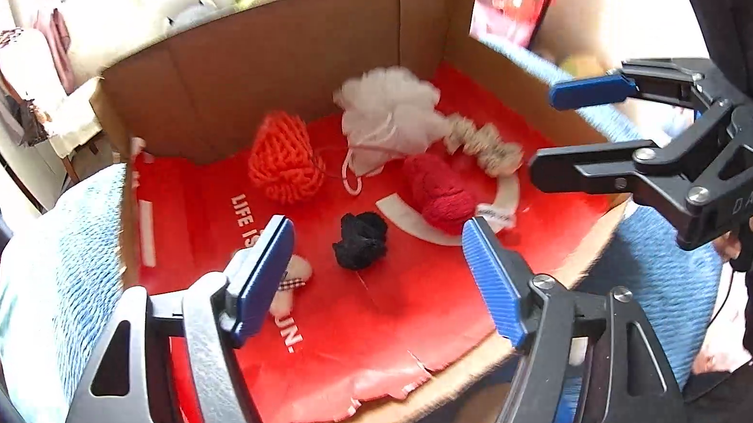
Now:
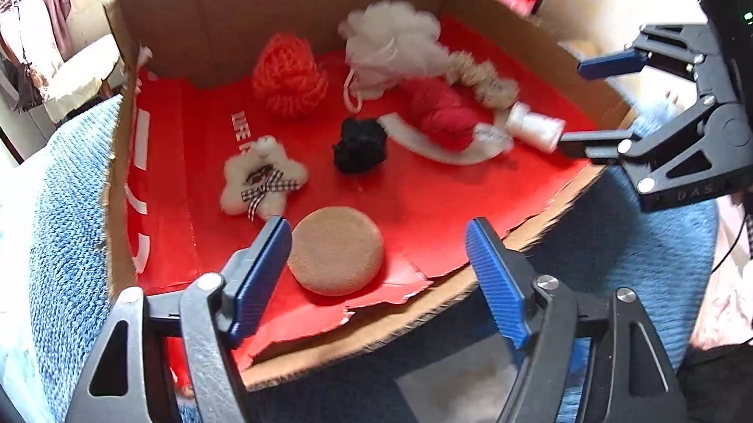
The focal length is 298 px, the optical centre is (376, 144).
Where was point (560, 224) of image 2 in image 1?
hidden
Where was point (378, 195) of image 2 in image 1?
[380, 289]
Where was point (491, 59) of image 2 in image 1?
[493, 120]
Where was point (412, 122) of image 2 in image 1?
[413, 205]
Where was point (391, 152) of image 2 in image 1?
[391, 243]
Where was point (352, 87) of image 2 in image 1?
[351, 165]
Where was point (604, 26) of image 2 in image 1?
[607, 38]
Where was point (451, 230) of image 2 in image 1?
[452, 317]
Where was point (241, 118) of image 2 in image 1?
[242, 200]
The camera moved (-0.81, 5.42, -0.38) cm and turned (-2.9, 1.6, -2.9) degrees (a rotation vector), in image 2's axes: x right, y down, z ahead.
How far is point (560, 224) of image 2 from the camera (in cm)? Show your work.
In image 1: hidden, so can't triangulate
Estimated depth ~ 18.6 cm
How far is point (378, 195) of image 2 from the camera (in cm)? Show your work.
In image 1: (380, 289)
Lens distortion: too large to triangulate
Estimated depth ~ 19.5 cm
